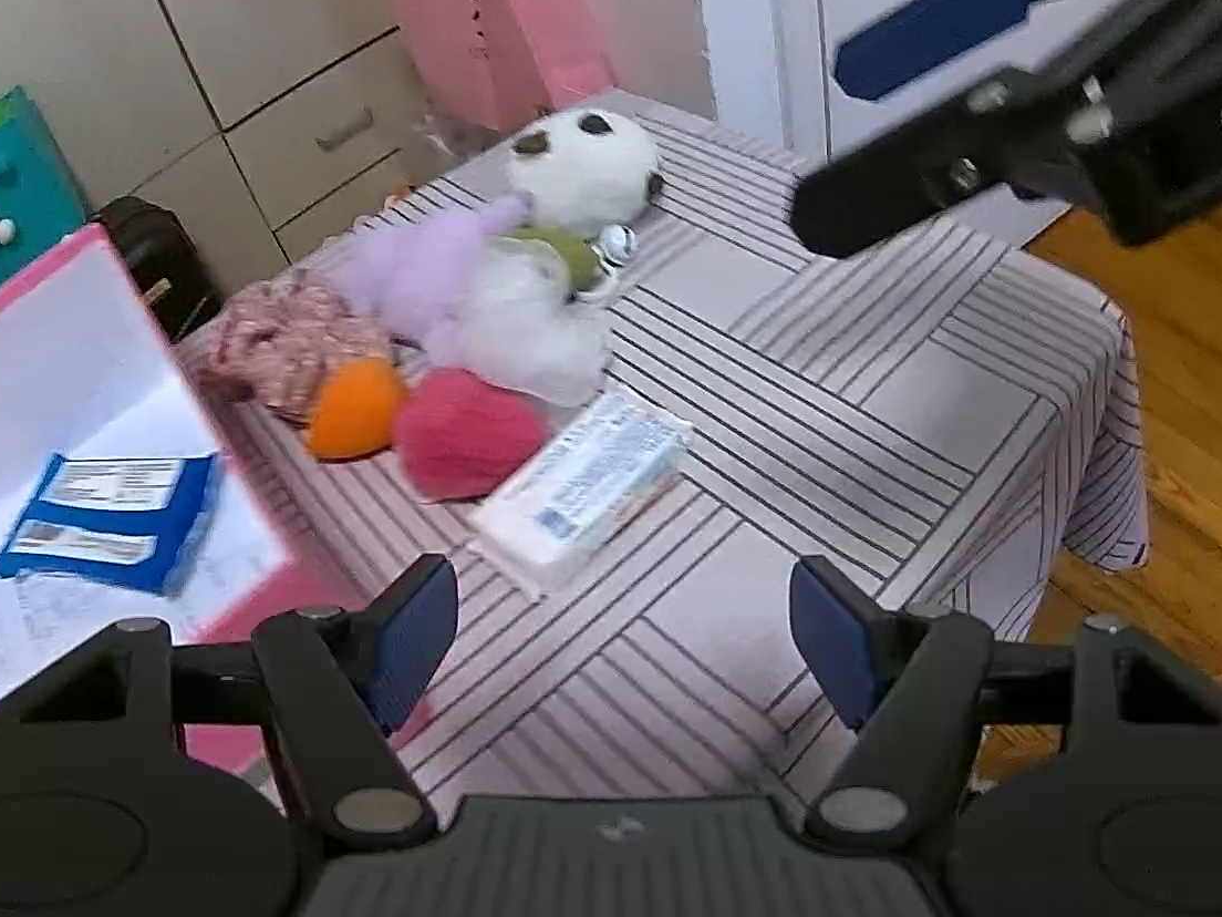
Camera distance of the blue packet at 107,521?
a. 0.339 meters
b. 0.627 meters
a.
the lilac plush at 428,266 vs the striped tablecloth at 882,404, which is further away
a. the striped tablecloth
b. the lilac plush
b.
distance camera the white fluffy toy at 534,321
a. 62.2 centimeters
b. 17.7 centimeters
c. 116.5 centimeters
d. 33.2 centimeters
d.
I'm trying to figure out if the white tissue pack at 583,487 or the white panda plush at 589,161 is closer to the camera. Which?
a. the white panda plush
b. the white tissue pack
b.
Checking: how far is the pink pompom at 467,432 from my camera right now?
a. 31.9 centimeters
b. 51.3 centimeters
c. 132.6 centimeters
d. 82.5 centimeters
a.
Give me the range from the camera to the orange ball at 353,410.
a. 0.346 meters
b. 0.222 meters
a.
